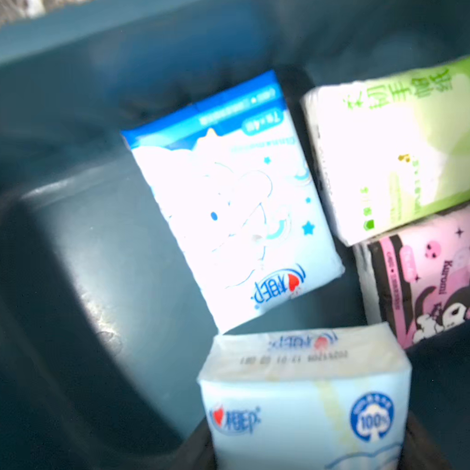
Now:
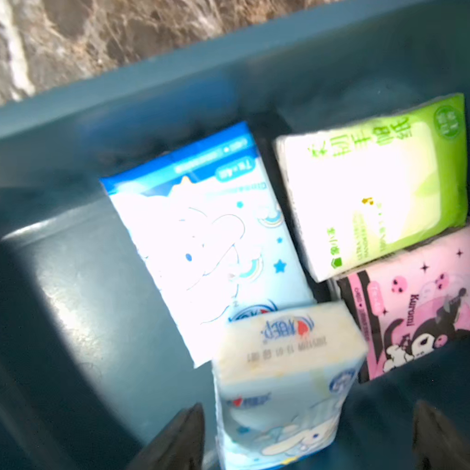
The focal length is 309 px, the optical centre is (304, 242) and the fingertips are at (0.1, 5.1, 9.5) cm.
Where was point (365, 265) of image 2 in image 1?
[397, 229]
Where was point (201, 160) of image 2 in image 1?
[227, 111]
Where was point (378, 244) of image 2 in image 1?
[412, 206]
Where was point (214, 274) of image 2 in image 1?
[240, 234]
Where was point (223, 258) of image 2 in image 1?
[249, 217]
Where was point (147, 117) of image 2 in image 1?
[169, 58]
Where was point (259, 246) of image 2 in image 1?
[287, 206]
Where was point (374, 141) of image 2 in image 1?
[412, 93]
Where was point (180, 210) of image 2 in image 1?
[205, 165]
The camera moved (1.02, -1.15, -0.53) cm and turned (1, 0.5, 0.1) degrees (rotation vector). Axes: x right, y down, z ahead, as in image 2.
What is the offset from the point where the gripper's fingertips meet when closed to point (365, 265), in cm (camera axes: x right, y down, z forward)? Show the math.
Match in image 1: (397, 229)
Lens distortion: small, but non-square pixels can throw off triangulation
Depth ≈ 12.7 cm
Right of the camera = (x - centre x) × depth / focal length = (365 - 304) × 12.7 / 309 = 2.5 cm
Down from the camera = (y - centre y) × depth / focal length = (265 - 242) × 12.7 / 309 = 0.9 cm
Offset = (right, down, depth) - fingertips = (2.5, 0.9, 12.7) - (0.1, 5.1, 9.5) = (2.4, -4.2, 3.2) cm
Between the fingers? no
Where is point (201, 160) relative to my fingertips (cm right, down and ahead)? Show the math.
Match in image 1: (227, 111)
Lens distortion: small
With the camera's turn undone = (227, 111) rotated by (-1, -0.5, -0.1) degrees = (224, 117)
Parallax in y = 117 - 160 = -43 px
Pixels from centre = 117 - 242 = -125 px
Depth = (focal length × move down - pixels from centre × move ahead) / parallax = (309 × (-1.15) - (-125) × (-0.53)) / (-43) = (-355.35 - 66.25) / (-43) = -421.6 / (-43) = 9.8 cm
Right of the camera ≈ -3.3 cm
Down from the camera ≈ -2.4 cm
Offset = (right, down, depth) - fingertips = (-3.3, -2.4, 9.8) - (0.1, 5.1, 9.5) = (-3.4, -7.5, 0.3) cm
Between the fingers? no
